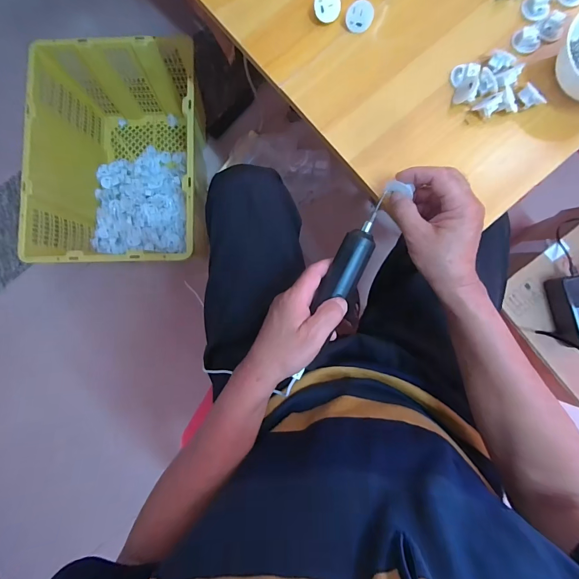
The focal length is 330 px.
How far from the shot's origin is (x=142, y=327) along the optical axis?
1012mm

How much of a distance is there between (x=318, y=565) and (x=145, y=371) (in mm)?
924

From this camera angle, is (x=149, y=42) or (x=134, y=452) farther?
(x=134, y=452)

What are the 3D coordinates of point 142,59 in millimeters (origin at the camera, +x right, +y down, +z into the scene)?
(-328, -513, 705)

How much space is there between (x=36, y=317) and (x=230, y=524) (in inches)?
38.10

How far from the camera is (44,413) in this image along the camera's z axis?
3.149 feet

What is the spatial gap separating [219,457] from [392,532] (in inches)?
6.66

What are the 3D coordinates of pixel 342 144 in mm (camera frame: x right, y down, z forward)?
(65, -182, 409)

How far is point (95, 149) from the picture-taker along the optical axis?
88.2 centimetres

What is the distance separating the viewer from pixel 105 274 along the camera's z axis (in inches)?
36.90

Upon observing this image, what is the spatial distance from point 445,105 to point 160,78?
67.9 cm

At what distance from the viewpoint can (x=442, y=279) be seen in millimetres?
347

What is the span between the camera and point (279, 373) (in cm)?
32.7

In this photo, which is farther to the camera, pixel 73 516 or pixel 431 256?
pixel 73 516

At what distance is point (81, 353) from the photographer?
0.978 metres

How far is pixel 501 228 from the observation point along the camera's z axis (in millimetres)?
462

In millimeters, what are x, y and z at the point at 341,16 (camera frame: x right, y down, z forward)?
(66, -349, 409)

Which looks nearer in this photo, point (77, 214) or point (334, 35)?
point (334, 35)

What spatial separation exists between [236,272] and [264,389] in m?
0.161

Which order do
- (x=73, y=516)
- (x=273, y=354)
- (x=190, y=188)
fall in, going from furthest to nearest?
(x=73, y=516)
(x=190, y=188)
(x=273, y=354)

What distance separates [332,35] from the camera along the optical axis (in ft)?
1.347

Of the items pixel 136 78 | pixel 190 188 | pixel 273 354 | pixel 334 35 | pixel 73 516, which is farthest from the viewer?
pixel 73 516

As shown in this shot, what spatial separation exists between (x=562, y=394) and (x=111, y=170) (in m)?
1.150
